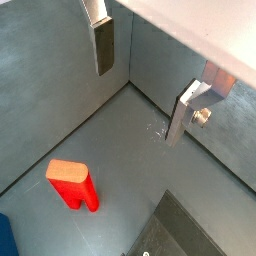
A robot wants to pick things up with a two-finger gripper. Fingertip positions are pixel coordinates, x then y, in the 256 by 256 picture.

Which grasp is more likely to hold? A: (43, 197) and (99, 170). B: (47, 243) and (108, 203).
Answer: A

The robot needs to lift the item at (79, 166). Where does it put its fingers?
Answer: [[39, 197], [103, 170]]

